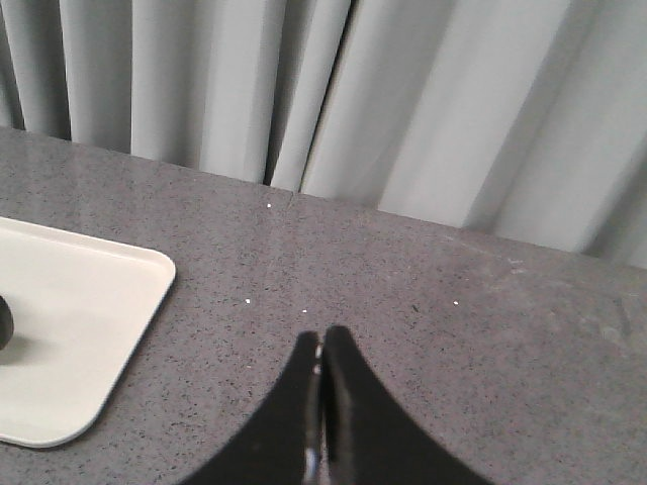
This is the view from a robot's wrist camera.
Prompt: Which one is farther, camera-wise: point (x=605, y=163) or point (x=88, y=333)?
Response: point (x=605, y=163)

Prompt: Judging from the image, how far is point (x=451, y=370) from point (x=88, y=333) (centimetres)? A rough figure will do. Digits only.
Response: 33

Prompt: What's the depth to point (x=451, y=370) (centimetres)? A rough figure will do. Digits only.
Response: 48

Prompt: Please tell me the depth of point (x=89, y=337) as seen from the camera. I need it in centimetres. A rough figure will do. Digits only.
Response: 43

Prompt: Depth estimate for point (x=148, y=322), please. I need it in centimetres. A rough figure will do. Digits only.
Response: 44

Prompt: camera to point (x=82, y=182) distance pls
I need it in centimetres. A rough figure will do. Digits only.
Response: 61

